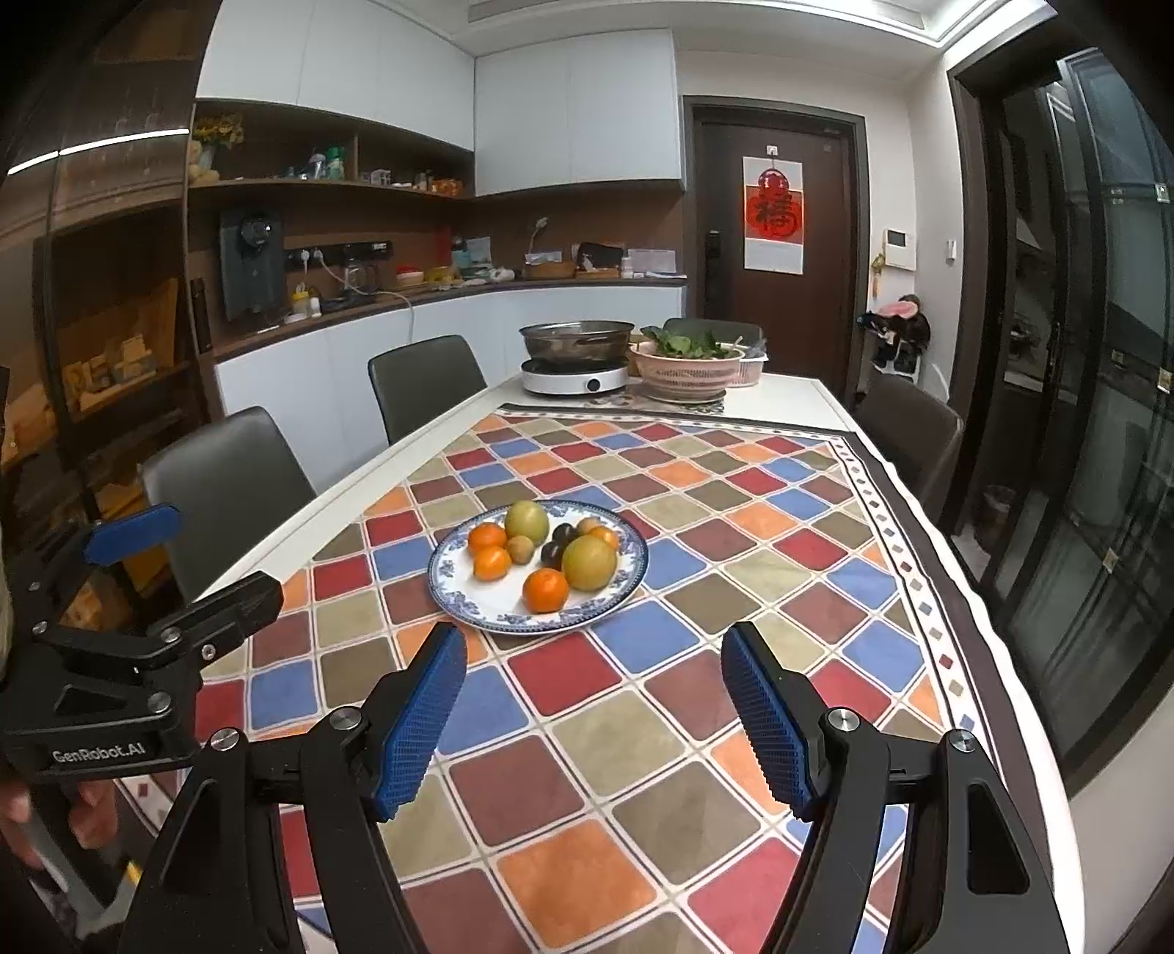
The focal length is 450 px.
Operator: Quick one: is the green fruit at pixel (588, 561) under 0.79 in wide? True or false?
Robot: False.
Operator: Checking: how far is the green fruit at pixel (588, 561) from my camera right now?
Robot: Approx. 391 mm.
